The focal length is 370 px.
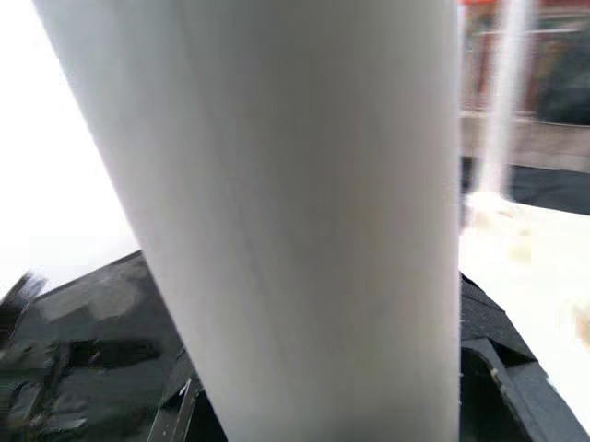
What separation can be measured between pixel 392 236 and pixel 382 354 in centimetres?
2.1

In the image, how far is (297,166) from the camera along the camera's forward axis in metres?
0.046

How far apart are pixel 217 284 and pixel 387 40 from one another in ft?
0.125

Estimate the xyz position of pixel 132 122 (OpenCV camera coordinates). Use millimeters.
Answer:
(-19, -11, 45)

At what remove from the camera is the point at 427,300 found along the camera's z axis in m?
0.058

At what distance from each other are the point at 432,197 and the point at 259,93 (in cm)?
2.8

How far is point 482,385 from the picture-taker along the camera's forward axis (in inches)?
2.46

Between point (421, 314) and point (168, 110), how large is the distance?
0.153 feet

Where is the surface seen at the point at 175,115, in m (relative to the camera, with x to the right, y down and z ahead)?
(-0.014, -0.012, 0.043)

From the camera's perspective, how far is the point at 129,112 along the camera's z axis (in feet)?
0.144

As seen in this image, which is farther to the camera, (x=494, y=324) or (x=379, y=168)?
(x=494, y=324)

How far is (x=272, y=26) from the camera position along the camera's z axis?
40 mm

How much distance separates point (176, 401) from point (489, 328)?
0.057m

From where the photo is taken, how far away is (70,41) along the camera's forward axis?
0.042 m

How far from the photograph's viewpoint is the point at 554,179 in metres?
0.772

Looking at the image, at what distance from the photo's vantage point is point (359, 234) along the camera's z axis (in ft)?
0.163

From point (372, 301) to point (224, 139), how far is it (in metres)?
0.031

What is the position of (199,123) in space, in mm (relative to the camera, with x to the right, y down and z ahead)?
(-11, -11, 43)

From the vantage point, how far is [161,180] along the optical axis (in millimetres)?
47

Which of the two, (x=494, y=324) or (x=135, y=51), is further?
(x=494, y=324)
